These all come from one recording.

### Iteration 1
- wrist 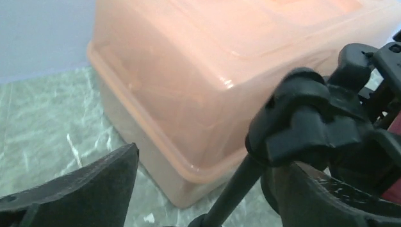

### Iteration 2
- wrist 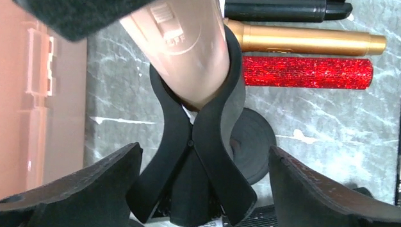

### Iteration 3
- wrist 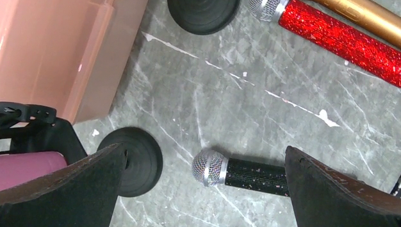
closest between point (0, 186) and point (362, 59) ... Point (0, 186)
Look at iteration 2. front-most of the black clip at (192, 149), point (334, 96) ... The black clip at (192, 149)
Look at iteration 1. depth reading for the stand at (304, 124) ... 4.2 inches
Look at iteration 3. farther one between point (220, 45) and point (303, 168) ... Point (220, 45)
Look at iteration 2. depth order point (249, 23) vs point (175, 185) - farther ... Point (249, 23)
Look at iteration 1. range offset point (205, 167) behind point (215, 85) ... 2.0 inches
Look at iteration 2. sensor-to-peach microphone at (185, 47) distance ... 3.8 inches
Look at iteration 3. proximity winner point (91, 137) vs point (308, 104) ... Point (308, 104)
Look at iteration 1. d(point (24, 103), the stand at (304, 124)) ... 15.7 inches
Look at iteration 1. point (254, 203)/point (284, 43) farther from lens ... Point (254, 203)
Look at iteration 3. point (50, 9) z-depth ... 11.0 inches
